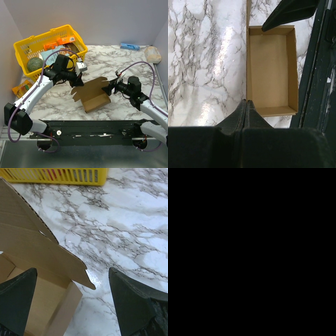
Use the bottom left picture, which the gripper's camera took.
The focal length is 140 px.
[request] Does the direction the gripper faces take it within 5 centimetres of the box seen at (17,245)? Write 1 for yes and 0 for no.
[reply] 0
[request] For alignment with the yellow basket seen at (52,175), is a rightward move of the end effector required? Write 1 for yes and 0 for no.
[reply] 0
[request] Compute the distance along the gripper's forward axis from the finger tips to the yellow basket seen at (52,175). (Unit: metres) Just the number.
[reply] 0.333
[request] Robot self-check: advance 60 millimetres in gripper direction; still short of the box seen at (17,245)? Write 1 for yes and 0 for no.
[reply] 0
